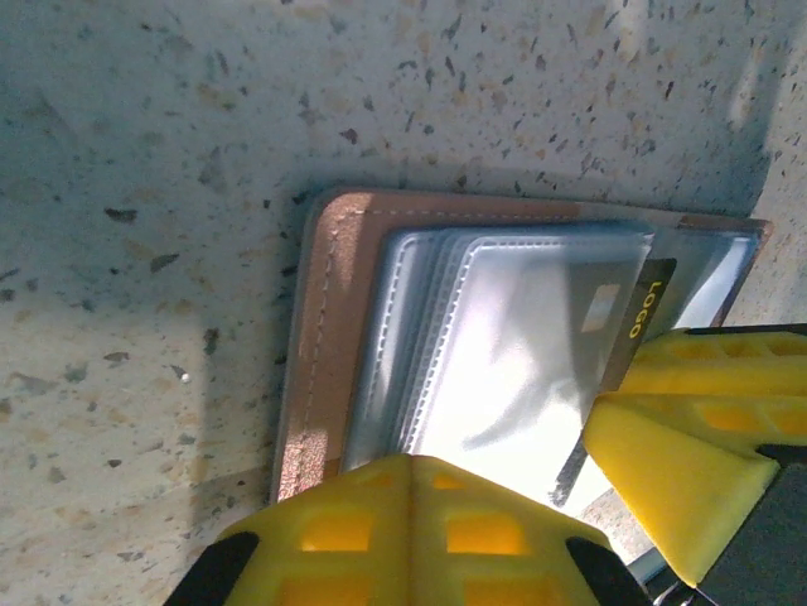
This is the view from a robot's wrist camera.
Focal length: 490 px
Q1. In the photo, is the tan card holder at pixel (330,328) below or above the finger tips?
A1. above

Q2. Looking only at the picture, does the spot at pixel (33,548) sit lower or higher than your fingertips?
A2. lower

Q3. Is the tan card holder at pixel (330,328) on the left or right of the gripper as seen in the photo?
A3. left

